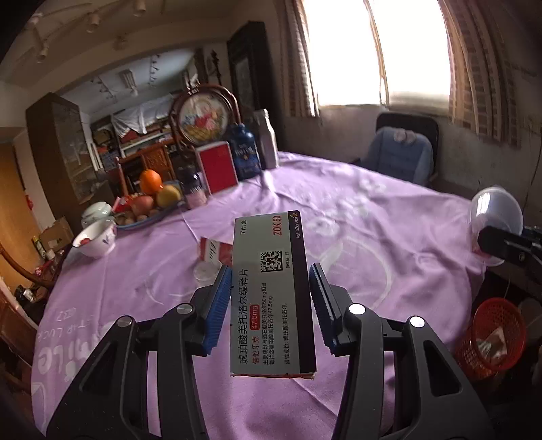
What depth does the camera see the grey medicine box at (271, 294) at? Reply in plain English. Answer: I'd estimate 10.4 cm.
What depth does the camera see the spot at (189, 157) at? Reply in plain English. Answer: I'd estimate 67.1 cm.
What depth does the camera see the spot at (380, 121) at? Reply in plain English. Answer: I'd estimate 104.0 cm.
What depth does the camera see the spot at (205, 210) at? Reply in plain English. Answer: I'd estimate 52.3 cm.
